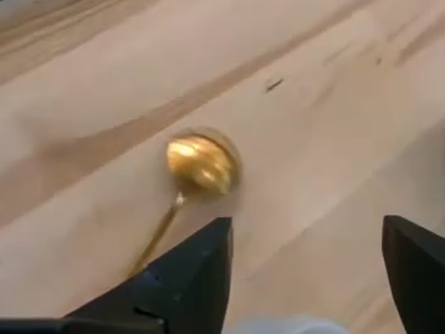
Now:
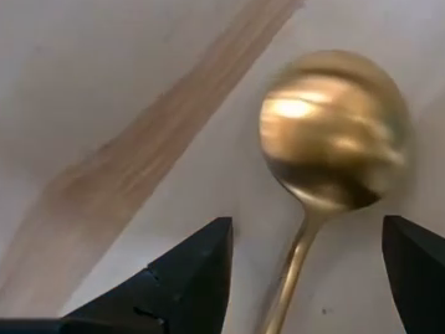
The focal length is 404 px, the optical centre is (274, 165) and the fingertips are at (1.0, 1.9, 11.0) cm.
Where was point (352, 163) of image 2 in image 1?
[208, 183]
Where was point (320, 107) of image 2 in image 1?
[200, 152]
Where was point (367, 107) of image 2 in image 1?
[223, 162]
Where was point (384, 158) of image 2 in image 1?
[225, 187]
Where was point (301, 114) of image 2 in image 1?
[189, 152]
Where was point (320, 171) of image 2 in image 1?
[190, 182]
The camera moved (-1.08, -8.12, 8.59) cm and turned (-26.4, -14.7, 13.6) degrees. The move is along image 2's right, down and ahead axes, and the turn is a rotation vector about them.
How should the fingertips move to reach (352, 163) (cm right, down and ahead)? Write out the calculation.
In image 1: (208, 183)
Lens distortion: small
With the camera's turn undone = (208, 183) rotated by (26.4, 14.7, -13.6) degrees = (295, -8)
Disparity in y = -8 - 163 = -171 px
Pixels from centre = -8 - 165 = -173 px
Depth = (focal length * move down - pixels from centre * move ahead) / disparity = (404 * (-8.12) - (-173) * 8.59) / (-171) = (-3280.48 - (-1486.07)) / (-171) = -1794.41 / (-171) = 10.5 cm
Right of the camera = (x - centre x) * depth / focal length = (352 - 274) * 10.5 / 404 = 2.0 cm
Down from the camera = (y - centre y) * depth / focal length = (163 - 165) * 10.5 / 404 = -0.1 cm
From the fingertips = (right, down, depth) - fingertips = (2.0, -0.1, 10.5) - (1.0, 1.9, 11.0) = (1.0, -2.0, -0.5) cm
Would closing now pinch that exact spot? no
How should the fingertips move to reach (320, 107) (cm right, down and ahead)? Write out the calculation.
In image 1: (200, 152)
Lens distortion: small
With the camera's turn undone = (200, 152) rotated by (26.4, 14.7, -13.6) degrees = (278, -41)
Disparity in y = -41 - 107 = -148 px
Pixels from centre = -41 - 165 = -206 px
Depth = (focal length * move down - pixels from centre * move ahead) / disparity = (404 * (-8.12) - (-206) * 8.59) / (-148) = (-3280.48 - (-1769.54)) / (-148) = -1510.94 / (-148) = 10.2 cm
Right of the camera = (x - centre x) * depth / focal length = (320 - 274) * 10.2 / 404 = 1.2 cm
Down from the camera = (y - centre y) * depth / focal length = (107 - 165) * 10.2 / 404 = -1.5 cm
From the fingertips = (right, down, depth) - fingertips = (1.2, -1.5, 10.2) - (1.0, 1.9, 11.0) = (0.2, -3.4, -0.8) cm
Would closing now pinch that exact spot? no
